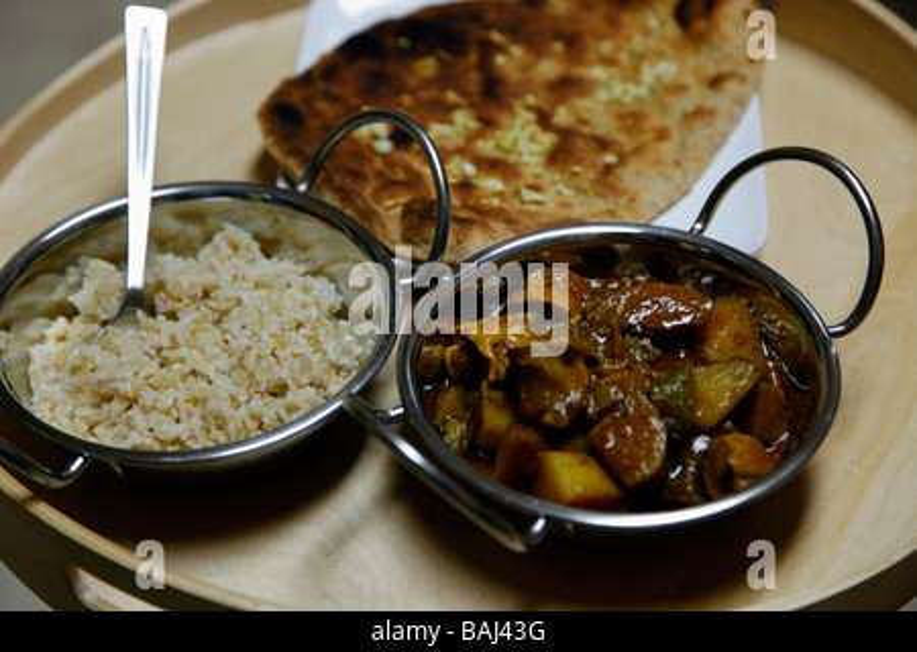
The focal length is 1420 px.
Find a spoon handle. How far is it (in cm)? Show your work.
Position in the image: (141, 131)
Edges: (135, 306), (145, 7)
Size in pixels = √((145 - 135)² + (306 - 7)²) = 299 px
True size ≈ 11.3 cm
Distance from the camera = focal length · true size / size in pixels = 1420 · 11.3 / 299 = 53.7 cm
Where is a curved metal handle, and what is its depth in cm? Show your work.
Position in the image: (445, 479)
Edges: (343, 400), (530, 549)
Size in pixels = √((530 - 343)² + (549 - 400)²) = 239 px
True size ≈ 6.9 cm
Distance from the camera = focal length · true size / size in pixels = 1420 · 6.9 / 239 = 41.0 cm
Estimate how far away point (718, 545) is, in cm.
45.3
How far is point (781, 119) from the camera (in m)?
0.622
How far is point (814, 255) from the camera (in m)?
0.555
